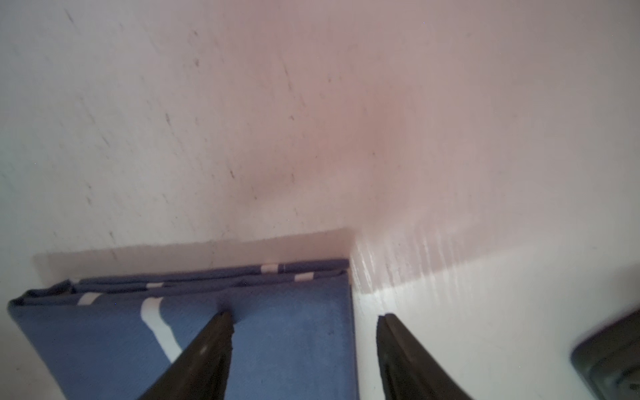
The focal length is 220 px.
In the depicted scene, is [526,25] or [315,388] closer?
[526,25]

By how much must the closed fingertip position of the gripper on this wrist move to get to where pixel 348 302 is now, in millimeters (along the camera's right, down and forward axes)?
(15, -10, 1)

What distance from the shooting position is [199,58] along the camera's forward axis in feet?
0.285

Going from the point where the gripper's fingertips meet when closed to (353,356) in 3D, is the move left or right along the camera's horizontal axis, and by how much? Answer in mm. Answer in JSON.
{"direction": "right", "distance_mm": 19}

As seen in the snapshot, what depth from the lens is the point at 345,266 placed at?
0.105 metres

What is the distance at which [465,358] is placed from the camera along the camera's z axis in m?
0.119

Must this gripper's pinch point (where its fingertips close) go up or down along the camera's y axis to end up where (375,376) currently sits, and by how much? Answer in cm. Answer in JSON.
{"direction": "down", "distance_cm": 4.2}

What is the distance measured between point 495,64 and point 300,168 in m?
0.081

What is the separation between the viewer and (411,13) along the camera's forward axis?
0.079 meters

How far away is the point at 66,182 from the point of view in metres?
0.104

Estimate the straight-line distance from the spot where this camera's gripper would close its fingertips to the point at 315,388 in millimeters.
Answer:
39

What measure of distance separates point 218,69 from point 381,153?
72mm

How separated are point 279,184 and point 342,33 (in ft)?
0.194

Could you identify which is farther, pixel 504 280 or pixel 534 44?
pixel 504 280

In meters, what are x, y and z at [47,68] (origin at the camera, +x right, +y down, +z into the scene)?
(-0.108, -0.050, 0.091)

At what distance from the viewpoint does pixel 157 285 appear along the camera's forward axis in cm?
10.9

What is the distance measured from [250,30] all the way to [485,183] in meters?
0.110

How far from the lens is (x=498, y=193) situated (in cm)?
9.5

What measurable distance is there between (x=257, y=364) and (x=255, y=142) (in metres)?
0.095

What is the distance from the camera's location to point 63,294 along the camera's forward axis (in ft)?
0.366

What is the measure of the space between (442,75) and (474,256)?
0.075 m

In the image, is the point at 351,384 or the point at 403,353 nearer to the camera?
the point at 403,353

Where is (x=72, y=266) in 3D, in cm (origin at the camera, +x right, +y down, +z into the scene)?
(-12.5, 3.3, 11.7)

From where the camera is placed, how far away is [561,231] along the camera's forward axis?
98mm

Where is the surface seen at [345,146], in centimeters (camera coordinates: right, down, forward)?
(1.4, -2.0, 9.3)
